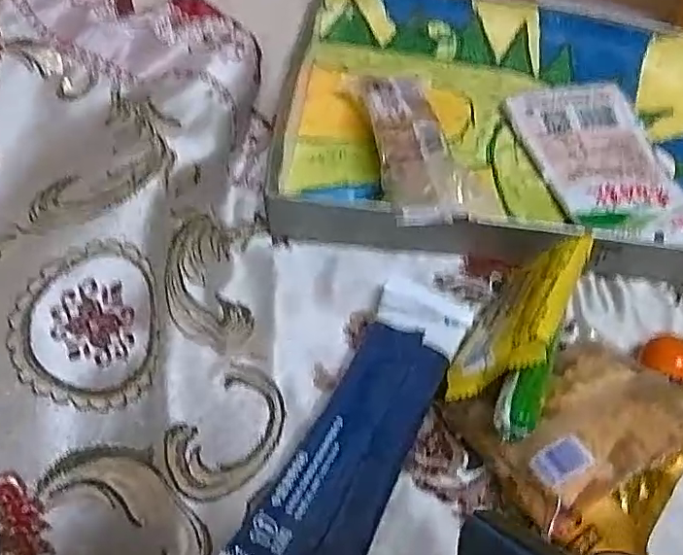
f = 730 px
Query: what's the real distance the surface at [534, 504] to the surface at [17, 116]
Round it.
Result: 34 centimeters
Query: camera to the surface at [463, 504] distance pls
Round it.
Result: 27 centimeters
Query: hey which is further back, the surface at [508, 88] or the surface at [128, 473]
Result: the surface at [508, 88]
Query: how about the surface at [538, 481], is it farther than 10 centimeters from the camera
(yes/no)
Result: yes
